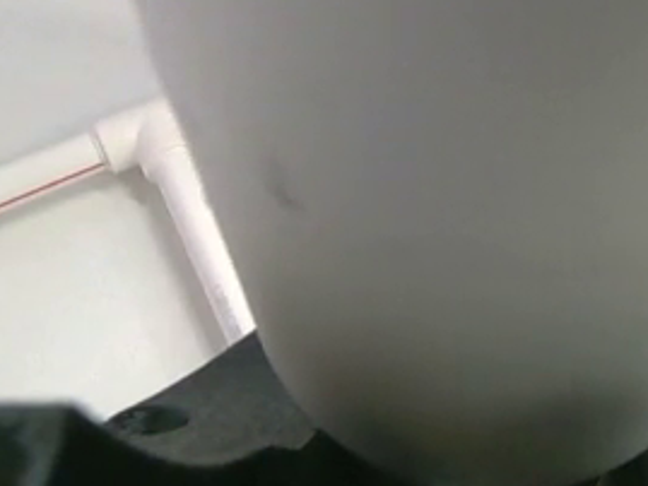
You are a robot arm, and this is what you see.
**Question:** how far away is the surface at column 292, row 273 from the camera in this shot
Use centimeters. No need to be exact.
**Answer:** 7 cm

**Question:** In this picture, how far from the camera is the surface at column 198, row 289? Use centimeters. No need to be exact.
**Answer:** 54 cm

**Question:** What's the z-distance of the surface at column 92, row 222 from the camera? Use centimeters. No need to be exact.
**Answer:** 57 cm

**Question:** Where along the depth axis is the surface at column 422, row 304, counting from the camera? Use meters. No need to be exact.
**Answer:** 0.07 m

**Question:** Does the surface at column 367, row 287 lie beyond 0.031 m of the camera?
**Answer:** Yes

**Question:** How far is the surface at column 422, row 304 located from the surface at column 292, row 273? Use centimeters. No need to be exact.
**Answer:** 1 cm

